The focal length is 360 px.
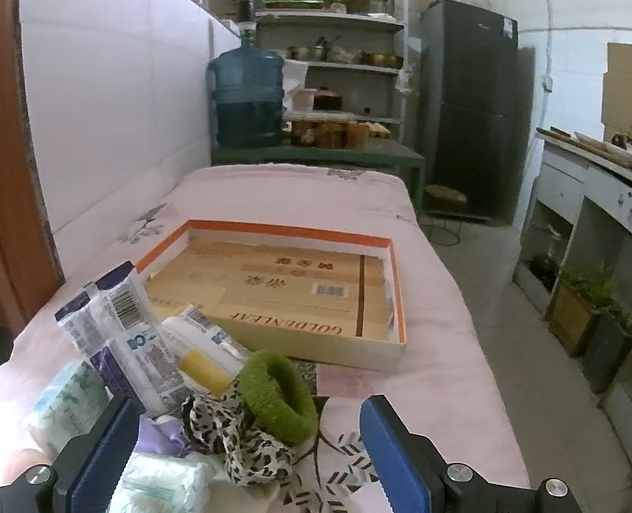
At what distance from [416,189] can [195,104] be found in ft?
2.89

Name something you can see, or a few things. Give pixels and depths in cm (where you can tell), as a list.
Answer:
- box (381, 357): 30.0 cm
- cloth band (247, 448)
- scrunchie (279, 395)

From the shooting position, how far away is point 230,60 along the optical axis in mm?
1170

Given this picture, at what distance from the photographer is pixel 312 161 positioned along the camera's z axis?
133.8cm

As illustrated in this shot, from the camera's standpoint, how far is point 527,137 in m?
2.15

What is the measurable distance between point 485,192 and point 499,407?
92.76 inches

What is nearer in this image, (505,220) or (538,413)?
(538,413)

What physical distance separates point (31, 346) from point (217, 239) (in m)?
0.30

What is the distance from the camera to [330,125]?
4.253 feet

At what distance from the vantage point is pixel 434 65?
80.35 inches

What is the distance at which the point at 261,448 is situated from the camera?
16.8 centimetres

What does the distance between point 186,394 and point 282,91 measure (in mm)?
1280

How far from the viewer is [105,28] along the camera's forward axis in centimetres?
45.7

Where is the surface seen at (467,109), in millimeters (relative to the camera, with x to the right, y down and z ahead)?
(1009, -962, 2062)

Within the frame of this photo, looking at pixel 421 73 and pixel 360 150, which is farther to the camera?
pixel 421 73

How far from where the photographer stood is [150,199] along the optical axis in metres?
0.73

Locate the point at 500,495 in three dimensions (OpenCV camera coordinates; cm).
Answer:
(4.9, 5.5, 6.6)

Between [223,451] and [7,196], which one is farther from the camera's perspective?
[7,196]
